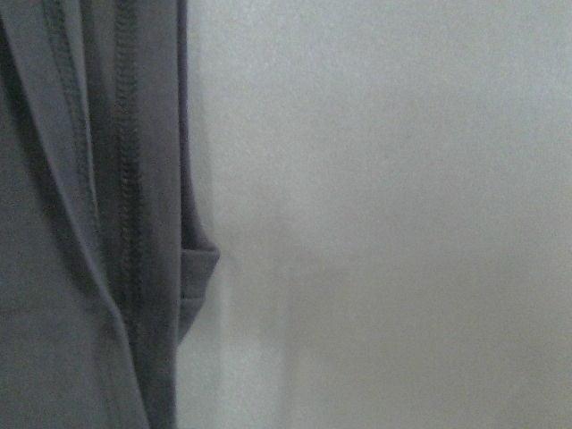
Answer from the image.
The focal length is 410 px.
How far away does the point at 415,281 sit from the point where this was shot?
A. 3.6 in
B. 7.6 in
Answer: B
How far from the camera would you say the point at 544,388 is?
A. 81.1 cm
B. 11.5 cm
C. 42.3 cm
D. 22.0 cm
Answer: D
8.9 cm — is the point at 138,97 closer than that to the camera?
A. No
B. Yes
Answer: A
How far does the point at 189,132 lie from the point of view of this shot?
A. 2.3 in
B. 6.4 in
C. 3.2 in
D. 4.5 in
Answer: B
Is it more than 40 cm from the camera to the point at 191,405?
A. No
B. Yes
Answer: A
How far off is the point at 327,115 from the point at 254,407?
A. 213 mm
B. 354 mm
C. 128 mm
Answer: C
